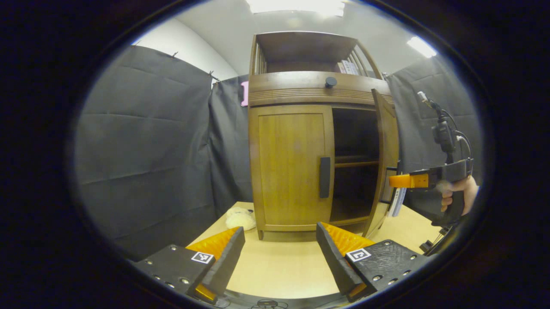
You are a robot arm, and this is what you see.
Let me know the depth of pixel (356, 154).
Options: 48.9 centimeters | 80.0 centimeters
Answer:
80.0 centimeters
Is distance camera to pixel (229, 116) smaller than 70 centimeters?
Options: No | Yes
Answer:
No
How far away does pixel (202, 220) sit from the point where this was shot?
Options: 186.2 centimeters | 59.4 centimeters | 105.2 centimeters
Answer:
105.2 centimeters
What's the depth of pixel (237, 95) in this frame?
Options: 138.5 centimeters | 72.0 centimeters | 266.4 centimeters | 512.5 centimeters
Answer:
138.5 centimeters
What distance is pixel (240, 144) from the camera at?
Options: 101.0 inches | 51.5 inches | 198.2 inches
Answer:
51.5 inches
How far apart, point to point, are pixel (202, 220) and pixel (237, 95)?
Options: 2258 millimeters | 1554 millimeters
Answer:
1554 millimeters
